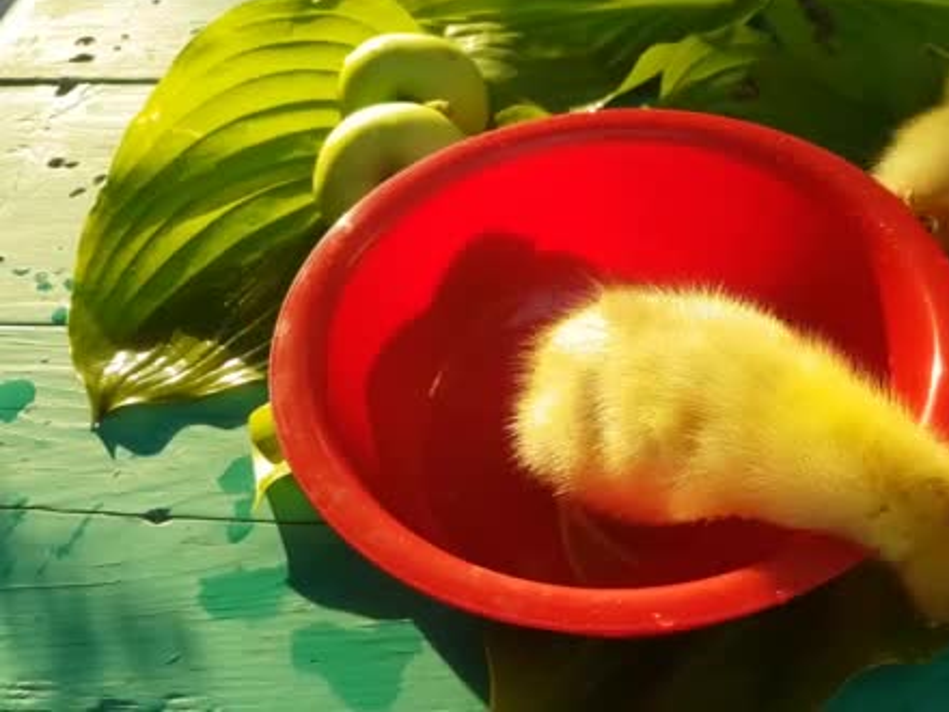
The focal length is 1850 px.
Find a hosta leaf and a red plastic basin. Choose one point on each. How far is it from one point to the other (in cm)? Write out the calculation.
Hosta leaf: at (212, 201), depth ≈ 63.9 cm
Red plastic basin: at (497, 279), depth ≈ 60.7 cm
Gap in the image plane ≈ 10.5 cm
Depth gap = 63.9 - 60.7 = 3.2 cm
Total distance = sqrt(gap in the image plane^2 + depth gap^2) = sqrt(10.5^2 + 3.2^2) = 11.0 cm
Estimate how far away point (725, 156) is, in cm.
56.6
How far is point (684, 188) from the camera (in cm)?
58.1
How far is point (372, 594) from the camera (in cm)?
52.8
